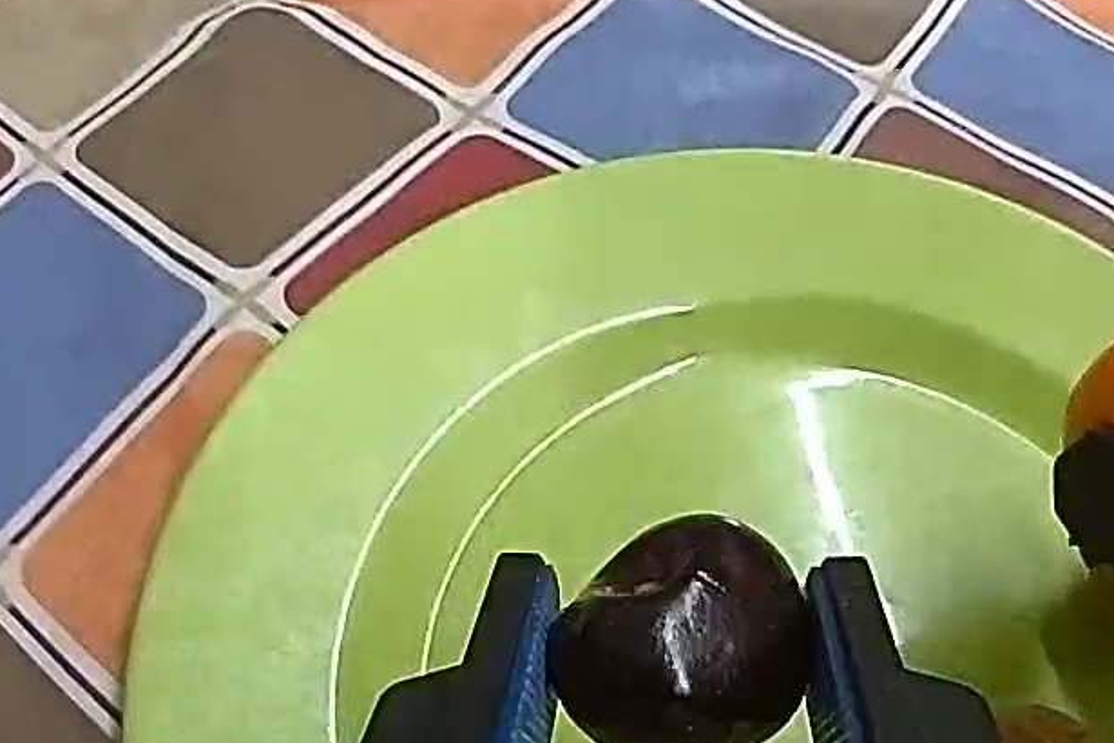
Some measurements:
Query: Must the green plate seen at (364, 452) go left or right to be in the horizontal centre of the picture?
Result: right
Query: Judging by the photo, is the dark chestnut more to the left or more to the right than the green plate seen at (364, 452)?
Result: right
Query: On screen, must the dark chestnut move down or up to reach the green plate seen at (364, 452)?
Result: up
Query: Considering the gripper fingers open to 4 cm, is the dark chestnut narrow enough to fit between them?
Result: yes
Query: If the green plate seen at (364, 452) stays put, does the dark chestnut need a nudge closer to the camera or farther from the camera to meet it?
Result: farther
